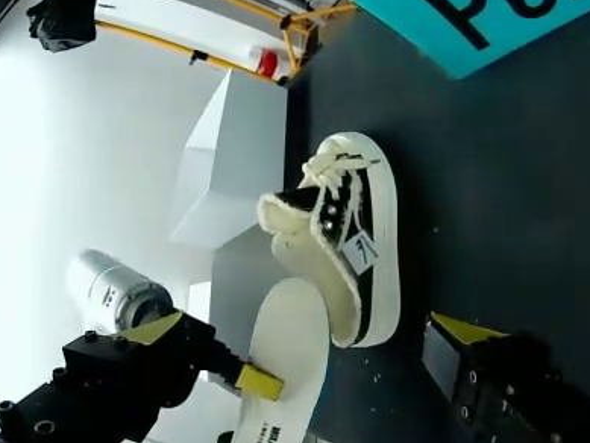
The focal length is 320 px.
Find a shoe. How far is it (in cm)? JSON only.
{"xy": [354, 235], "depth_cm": 31.6}
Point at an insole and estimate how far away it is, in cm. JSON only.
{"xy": [288, 331], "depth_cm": 28.7}
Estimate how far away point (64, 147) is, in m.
1.43
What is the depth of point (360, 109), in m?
0.45
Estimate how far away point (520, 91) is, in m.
0.24
